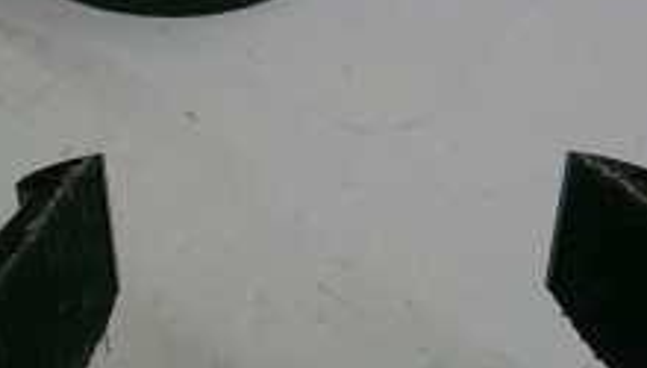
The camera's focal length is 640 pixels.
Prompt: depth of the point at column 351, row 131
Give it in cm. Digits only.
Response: 23.6

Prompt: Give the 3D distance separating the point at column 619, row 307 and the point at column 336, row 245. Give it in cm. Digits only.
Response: 11.1

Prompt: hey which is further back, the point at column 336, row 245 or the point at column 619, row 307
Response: point at column 336, row 245

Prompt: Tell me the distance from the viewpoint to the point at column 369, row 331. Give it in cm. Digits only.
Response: 18.0

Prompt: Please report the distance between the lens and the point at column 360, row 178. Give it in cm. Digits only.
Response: 22.1

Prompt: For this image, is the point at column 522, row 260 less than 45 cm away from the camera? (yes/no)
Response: Yes

